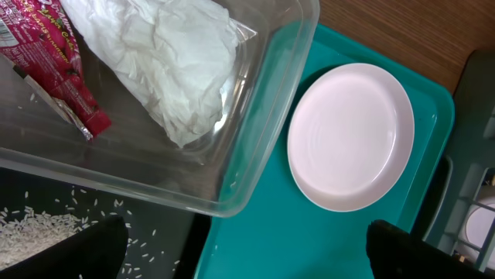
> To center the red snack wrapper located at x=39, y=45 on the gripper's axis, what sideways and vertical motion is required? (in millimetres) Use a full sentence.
The in-plane displacement from the gripper axis to the red snack wrapper located at x=39, y=45 amounts to 162 mm left and 53 mm up.
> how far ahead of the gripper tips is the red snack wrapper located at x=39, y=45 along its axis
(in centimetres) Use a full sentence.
Measured along the approach axis, the fingertips are short of the red snack wrapper located at x=39, y=45 by 13.4 cm.
